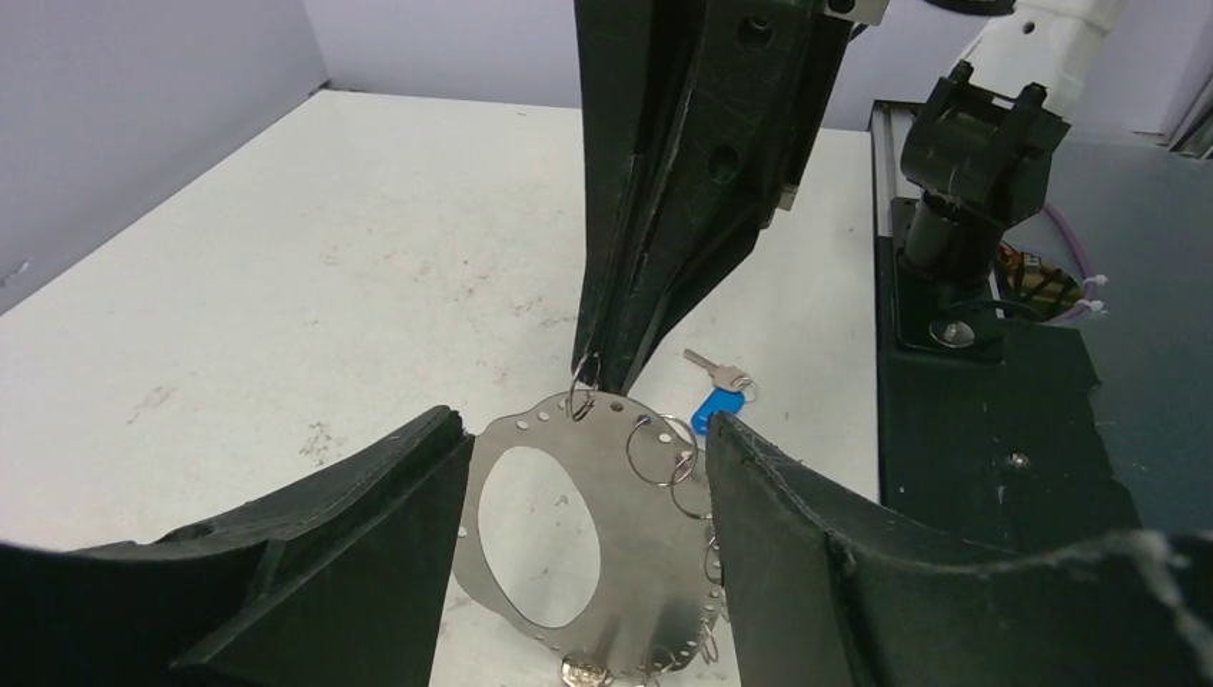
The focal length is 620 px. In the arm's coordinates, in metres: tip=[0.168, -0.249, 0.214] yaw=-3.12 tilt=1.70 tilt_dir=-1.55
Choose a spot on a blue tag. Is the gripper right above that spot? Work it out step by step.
Blue tag: at (734, 397)
Going straight down, the gripper lands: below the image
Error right in the image ≈ 0.083 m
Error up in the image ≈ 0.185 m
Image right, in the arm's axes = (cos(yaw), sin(yaw)) = (cos(-3.12), sin(-3.12)) = (-1.000, -0.022)
Image up, in the arm's axes = (-sin(yaw), cos(yaw)) = (0.022, -1.000)
Move = error right × image right + error up × image up = 0.083 × (-1.000, -0.022) + 0.185 × (0.022, -1.000) = (-0.079, -0.187) m
New position = tip + move = (0.168, -0.249) + (-0.079, -0.187) = (0.089, -0.436) m
Length of the move = √((-0.079)² + (-0.187)²) = 0.203 m
Lined up (within 0.02 m)? 0.203 ≥ 0.02, so no
